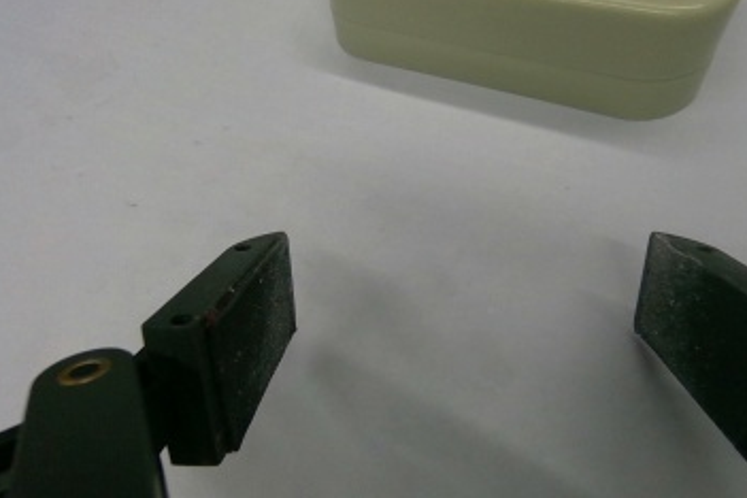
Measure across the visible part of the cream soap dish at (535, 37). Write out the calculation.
Physical size: about 10.9 cm
Edges: (350, 54), (711, 54)
Apparent size = 711 - 350 = 361 px
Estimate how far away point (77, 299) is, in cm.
12.2
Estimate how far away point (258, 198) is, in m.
0.133
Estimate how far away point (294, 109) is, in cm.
15.0
